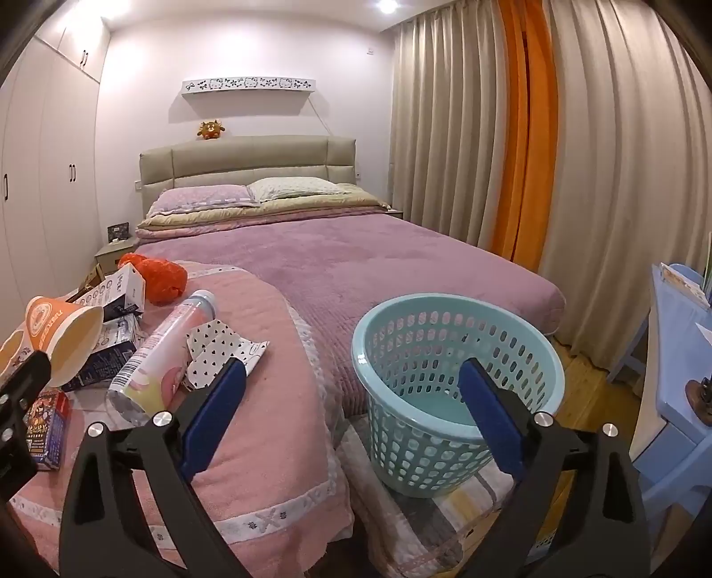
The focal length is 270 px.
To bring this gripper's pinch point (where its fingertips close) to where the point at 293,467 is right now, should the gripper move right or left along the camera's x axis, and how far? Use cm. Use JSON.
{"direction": "left", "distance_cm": 4.5}

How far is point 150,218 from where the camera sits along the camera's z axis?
1.269m

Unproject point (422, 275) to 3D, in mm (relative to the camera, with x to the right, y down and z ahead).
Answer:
(233, -49, 945)

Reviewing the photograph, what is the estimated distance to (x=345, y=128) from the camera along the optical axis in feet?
7.667

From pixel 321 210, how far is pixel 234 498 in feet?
5.784

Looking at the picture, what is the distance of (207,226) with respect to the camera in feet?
4.611

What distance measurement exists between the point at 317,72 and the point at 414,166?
1.317 meters

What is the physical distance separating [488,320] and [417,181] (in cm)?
217.9

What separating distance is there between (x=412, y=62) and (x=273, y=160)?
1.640 m

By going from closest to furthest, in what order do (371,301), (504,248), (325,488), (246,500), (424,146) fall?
(246,500), (325,488), (371,301), (504,248), (424,146)

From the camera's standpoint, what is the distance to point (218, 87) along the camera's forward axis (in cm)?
156.9

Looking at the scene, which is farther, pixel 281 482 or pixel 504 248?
pixel 504 248

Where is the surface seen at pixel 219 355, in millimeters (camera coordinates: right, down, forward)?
(-128, 61, 230)

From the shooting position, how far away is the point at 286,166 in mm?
2084

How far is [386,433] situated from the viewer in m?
0.278

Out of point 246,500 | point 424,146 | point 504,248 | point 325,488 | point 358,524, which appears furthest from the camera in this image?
point 424,146

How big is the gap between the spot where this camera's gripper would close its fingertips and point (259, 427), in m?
0.116

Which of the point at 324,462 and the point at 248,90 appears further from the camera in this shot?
the point at 248,90

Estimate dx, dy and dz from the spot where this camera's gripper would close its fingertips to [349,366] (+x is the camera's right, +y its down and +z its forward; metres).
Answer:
(-0.013, 0.113, 0.391)

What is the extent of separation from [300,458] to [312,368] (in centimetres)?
9.8

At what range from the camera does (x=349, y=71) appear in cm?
207.2

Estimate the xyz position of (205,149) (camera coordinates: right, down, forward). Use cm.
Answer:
(-117.0, -109.4, 170.1)

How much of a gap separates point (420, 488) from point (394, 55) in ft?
10.949

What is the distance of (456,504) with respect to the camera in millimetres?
330

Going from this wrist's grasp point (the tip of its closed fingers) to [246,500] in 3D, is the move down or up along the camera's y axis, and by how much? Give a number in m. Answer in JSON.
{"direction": "down", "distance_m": 0.099}

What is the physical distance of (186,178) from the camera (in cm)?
169.8

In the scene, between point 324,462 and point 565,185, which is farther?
point 565,185
